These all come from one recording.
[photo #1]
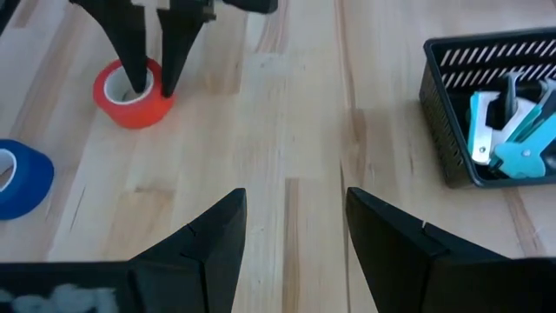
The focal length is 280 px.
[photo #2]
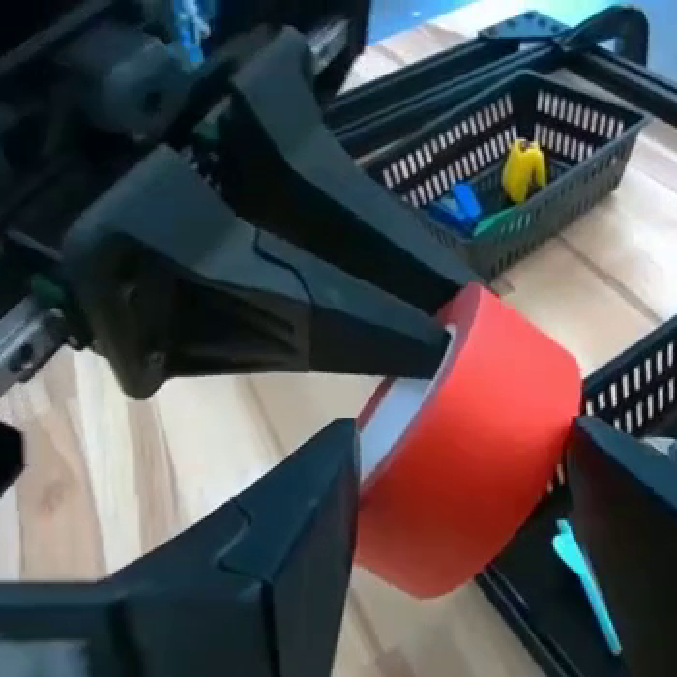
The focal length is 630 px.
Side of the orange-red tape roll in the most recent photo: right.
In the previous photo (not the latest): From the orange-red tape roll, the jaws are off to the right as seen in the photo.
